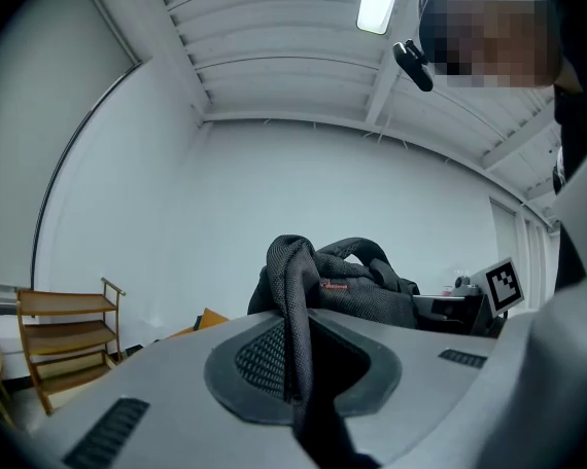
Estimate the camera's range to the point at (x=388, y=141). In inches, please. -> 56.3 in
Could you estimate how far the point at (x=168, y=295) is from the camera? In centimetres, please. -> 117.4 cm
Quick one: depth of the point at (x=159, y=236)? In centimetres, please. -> 127.0 cm
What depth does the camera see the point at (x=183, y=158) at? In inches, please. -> 54.6 in
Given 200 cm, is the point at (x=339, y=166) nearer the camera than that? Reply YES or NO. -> YES
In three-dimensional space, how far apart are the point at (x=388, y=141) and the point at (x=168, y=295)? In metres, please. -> 2.782 m
